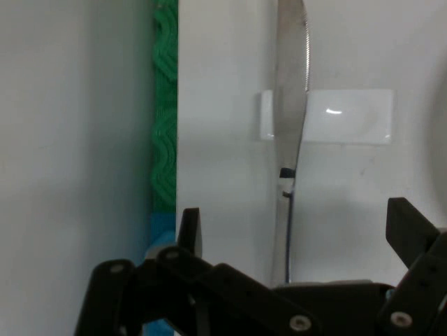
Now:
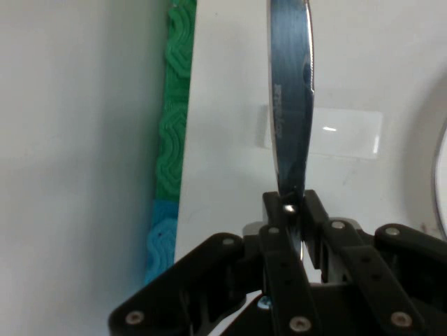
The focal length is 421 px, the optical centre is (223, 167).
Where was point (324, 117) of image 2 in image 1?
[328, 100]
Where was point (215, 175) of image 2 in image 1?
[211, 176]
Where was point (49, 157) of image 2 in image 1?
[31, 173]
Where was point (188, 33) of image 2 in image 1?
[175, 34]
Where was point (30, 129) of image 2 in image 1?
[7, 143]
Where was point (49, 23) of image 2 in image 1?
[22, 27]
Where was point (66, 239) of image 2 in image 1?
[57, 261]
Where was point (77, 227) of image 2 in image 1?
[69, 247]
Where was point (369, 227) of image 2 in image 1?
hidden
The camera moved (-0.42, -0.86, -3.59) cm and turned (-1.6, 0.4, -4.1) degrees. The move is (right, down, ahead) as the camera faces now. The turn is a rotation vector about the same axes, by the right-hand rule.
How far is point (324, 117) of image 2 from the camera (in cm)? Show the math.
In image 1: (328, 100)
Lens distortion: small
Without the rotation = (328, 100) rotated by (1.6, -0.4, 4.1) degrees = (330, 96)
Parallax in y = 96 - 117 = -21 px
Pixels from centre = 96 - 167 = -71 px
Depth = (focal length × move down - pixels from centre × move ahead) / parallax = (421 × (-0.86) - (-71) × (-3.59)) / (-21) = (-362.06 - 254.89) / (-21) = -616.95 / (-21) = 29.4 cm
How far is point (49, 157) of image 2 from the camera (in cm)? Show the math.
In image 1: (31, 173)
Lens distortion: small
Without the rotation = (31, 173) rotated by (1.6, -0.4, 4.1) degrees = (28, 147)
Parallax in x = 28 - 49 = -21 px
Pixels from centre = 28 - 223 = -195 px
Depth = (focal length × move right - pixels from centre × move ahead) / parallax = (421 × (-0.42) - (-195) × (-3.59)) / (-21) = (-176.82 - 700.05) / (-21) = -876.87 / (-21) = 41.8 cm
